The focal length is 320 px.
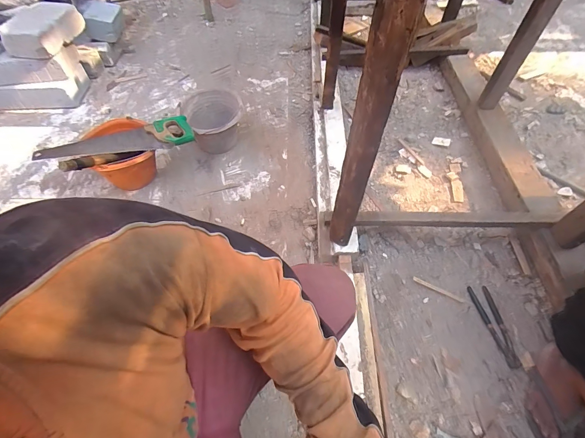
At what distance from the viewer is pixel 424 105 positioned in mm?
1422

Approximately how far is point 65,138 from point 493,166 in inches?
66.51

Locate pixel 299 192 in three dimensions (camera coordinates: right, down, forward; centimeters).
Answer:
(2.3, -9.3, 111.3)

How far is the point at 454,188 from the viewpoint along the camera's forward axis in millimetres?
1163

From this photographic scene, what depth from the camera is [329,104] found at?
1316 mm

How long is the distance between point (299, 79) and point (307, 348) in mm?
1421

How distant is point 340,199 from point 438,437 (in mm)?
600

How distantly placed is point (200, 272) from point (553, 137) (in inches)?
63.15

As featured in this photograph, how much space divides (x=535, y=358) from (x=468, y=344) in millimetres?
157

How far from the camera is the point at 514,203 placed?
1.061 m

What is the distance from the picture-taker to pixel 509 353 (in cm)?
83.0

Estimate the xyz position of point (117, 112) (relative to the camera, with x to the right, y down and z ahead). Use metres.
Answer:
(-0.781, -0.475, 1.396)

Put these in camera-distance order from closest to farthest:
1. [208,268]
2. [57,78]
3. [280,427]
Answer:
1. [208,268]
2. [280,427]
3. [57,78]

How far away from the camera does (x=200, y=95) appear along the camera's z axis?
47.21 inches

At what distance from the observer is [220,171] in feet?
3.839

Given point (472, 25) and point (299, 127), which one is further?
point (472, 25)

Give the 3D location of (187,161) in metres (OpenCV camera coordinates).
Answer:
(-0.416, -0.225, 1.235)

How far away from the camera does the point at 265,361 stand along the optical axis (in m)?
0.390

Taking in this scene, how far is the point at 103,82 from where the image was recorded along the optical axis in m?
1.479

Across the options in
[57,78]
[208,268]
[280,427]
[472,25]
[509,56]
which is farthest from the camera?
[472,25]

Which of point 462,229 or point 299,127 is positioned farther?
point 299,127

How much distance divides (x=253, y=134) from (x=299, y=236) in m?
0.529

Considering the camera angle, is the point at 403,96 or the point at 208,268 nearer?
the point at 208,268
